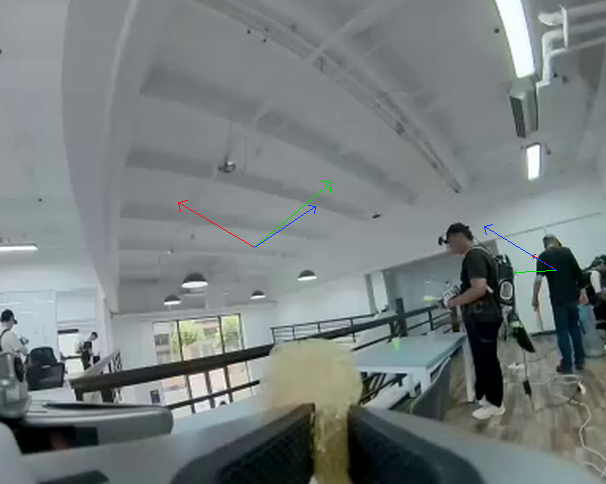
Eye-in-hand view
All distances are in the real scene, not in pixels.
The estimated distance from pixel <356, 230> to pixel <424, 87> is 4.28 m.
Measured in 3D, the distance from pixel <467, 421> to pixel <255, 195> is 4.71 m.
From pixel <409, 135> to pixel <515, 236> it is 3.24 m.
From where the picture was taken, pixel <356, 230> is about 6.47 m away.
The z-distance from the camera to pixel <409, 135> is 3.08 m.
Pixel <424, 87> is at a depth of 2.48 m.
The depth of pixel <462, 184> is 4.48 m.
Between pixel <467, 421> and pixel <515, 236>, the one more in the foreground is pixel <467, 421>.
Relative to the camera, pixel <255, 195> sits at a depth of 4.70 m.
